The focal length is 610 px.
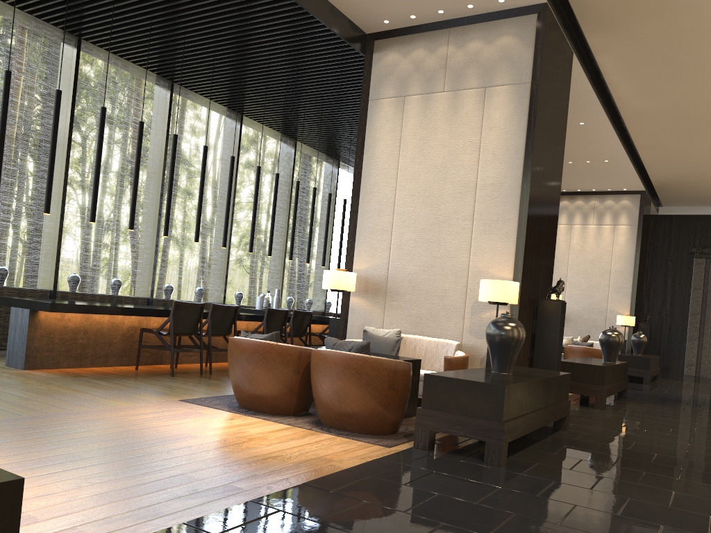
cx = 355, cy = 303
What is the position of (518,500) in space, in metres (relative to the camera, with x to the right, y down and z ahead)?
(0.85, 1.03, 3.20)

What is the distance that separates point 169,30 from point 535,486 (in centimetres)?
648

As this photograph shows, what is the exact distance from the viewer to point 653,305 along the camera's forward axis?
1635 centimetres

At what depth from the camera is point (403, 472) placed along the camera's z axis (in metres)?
3.55

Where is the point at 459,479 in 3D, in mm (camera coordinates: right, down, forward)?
(597, 1008, 3513)

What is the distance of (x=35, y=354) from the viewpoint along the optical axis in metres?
6.19

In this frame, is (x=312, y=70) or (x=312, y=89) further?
(x=312, y=89)

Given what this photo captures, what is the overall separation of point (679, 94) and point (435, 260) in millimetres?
4952

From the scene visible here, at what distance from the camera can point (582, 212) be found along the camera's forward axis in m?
14.5

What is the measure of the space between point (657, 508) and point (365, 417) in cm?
195

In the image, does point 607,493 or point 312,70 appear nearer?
point 607,493

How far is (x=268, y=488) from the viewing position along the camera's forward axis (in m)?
3.03

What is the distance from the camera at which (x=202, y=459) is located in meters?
3.45

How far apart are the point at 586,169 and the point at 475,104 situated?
6.90m

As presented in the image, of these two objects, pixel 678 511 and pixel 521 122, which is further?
pixel 521 122

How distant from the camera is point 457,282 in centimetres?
656

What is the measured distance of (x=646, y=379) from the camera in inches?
455

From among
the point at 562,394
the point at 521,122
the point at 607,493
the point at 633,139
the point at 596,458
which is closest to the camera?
the point at 607,493

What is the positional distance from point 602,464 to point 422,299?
292cm

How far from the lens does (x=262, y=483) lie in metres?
3.10

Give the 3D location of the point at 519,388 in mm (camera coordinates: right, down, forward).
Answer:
(1124, 590, 4208)

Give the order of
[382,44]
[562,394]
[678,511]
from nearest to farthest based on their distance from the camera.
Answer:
[678,511] → [562,394] → [382,44]

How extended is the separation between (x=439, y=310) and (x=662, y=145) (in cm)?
711
